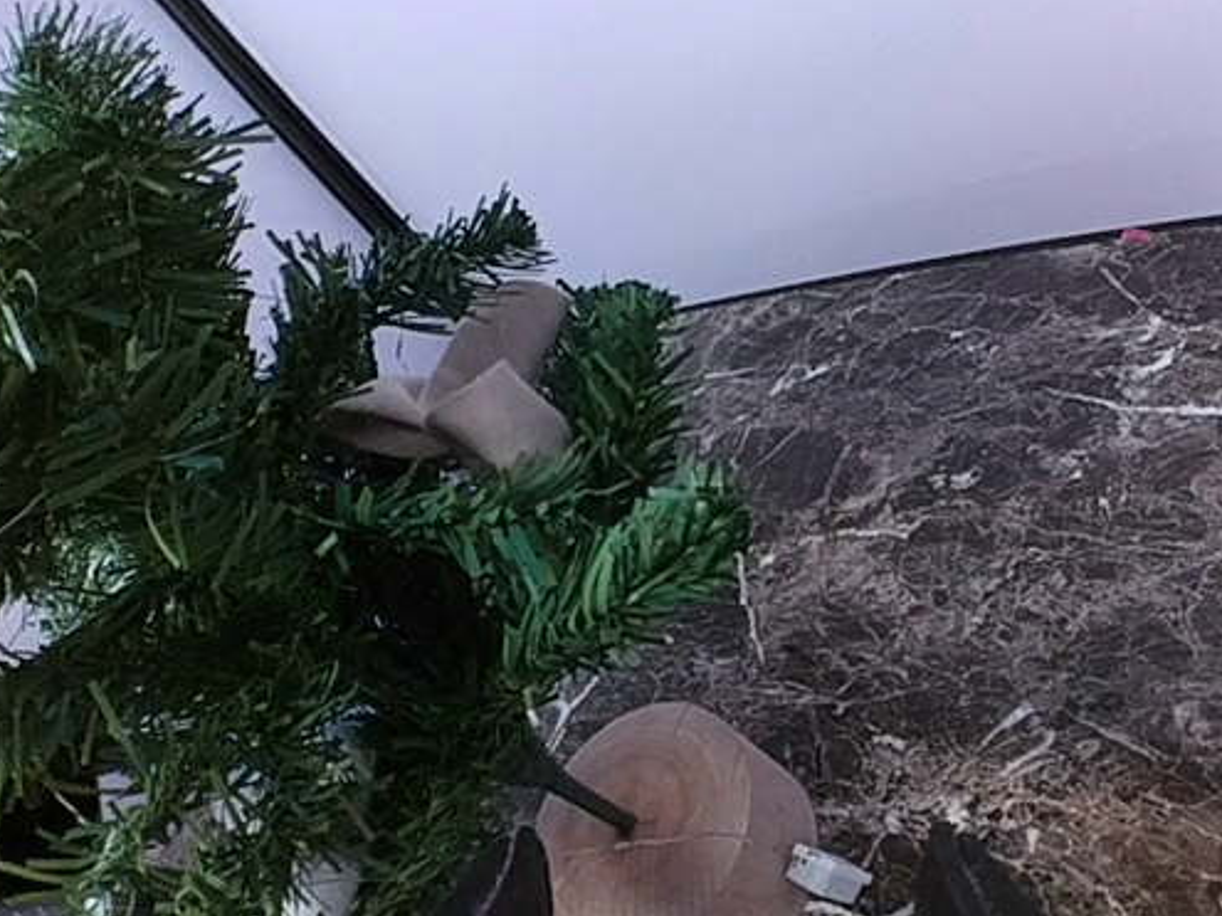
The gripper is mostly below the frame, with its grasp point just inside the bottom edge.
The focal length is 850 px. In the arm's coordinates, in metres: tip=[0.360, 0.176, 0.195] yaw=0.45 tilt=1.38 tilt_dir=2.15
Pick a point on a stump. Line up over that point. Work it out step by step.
Stump: at (675, 843)
Going straight down, the gripper lands: below the image
Error right in the image ~ -0.116 m
Error up in the image ~ 0.089 m
Image right, in the arm's axes = (cos(yaw), sin(yaw)) = (cos(0.45), sin(0.45)) = (0.900, 0.435)
Image up, in the arm's axes = (-sin(yaw), cos(yaw)) = (-0.435, 0.900)
Move = error right * image right + error up * image up = -0.116 * (0.900, 0.435) + 0.089 * (-0.435, 0.900) = (-0.143, 0.030) m
Target = tip + move = (0.360, 0.176) + (-0.143, 0.030) = (0.217, 0.206) m
Length of the move = sqrt((-0.143)**2 + 0.030**2) = 0.146 m
Lined up to begin with (within 0.02 m)? 0.146 >= 0.02, so no
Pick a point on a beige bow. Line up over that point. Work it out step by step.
Beige bow: at (457, 398)
Going straight down, the gripper lands: below the image
Error right in the image ~ -0.062 m
Error up in the image ~ 0.119 m
Image right, in the arm's axes = (cos(yaw), sin(yaw)) = (cos(0.45), sin(0.45)) = (0.900, 0.435)
Image up, in the arm's axes = (-sin(yaw), cos(yaw)) = (-0.435, 0.900)
Move = error right * image right + error up * image up = -0.062 * (0.900, 0.435) + 0.119 * (-0.435, 0.900) = (-0.108, 0.080) m
Target = tip + move = (0.360, 0.176) + (-0.108, 0.080) = (0.252, 0.256) m
Length of the move = sqrt((-0.108)**2 + 0.080**2) = 0.134 m
Lined up to begin with (within 0.02 m)? 0.134 >= 0.02, so no
